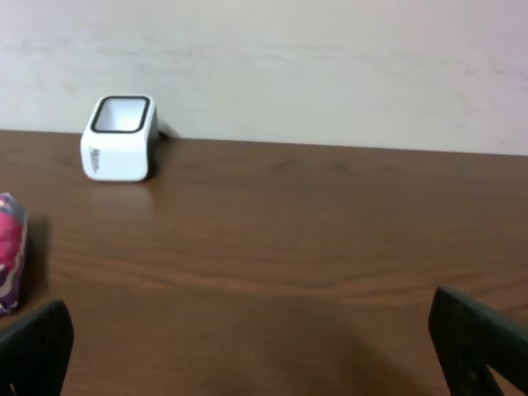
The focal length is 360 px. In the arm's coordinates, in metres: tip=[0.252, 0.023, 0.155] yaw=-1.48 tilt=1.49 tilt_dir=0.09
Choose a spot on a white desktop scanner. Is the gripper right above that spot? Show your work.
White desktop scanner: at (119, 138)
Spot straight below the gripper: below the picture
Error right in the picture ≈ -0.160 m
Error up in the picture ≈ 0.375 m
Picture right, in the arm's axes = (cos(yaw), sin(yaw)) = (cos(-1.48), sin(-1.48)) = (0.091, -0.996)
Picture up, in the arm's axes = (-sin(yaw), cos(yaw)) = (0.996, 0.091)
Move = error right × picture right + error up × picture up = -0.160 × (0.091, -0.996) + 0.375 × (0.996, 0.091) = (0.359, 0.193) m
New position = tip + move = (0.252, 0.023) + (0.359, 0.193) = (0.611, 0.216) m
Length of the move = √(0.359² + 0.193²) = 0.408 m
Lined up (within 0.02 m)? 0.408 ≥ 0.02, so no
